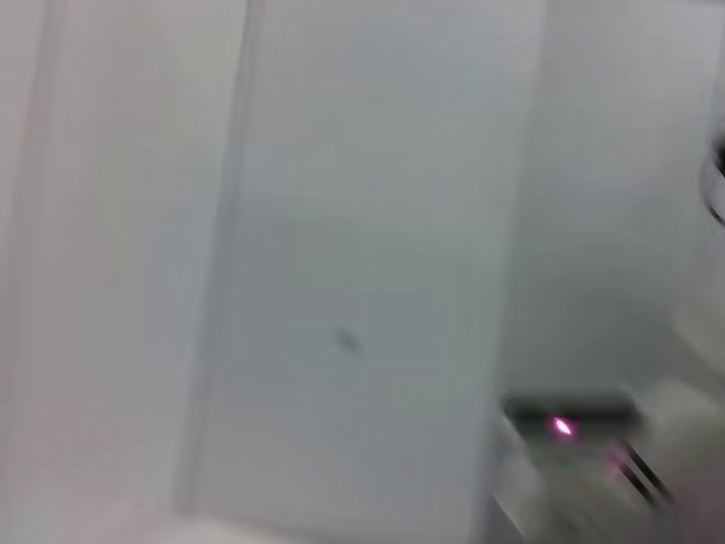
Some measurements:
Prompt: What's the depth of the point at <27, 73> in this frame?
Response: 39.6 centimeters

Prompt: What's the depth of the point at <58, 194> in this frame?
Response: 39.7 centimeters

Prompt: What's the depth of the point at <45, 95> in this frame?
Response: 39.5 centimeters

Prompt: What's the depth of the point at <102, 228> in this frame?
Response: 39.8 centimeters

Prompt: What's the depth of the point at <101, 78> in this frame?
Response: 39.5 centimeters

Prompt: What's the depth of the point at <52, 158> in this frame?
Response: 39.7 centimeters

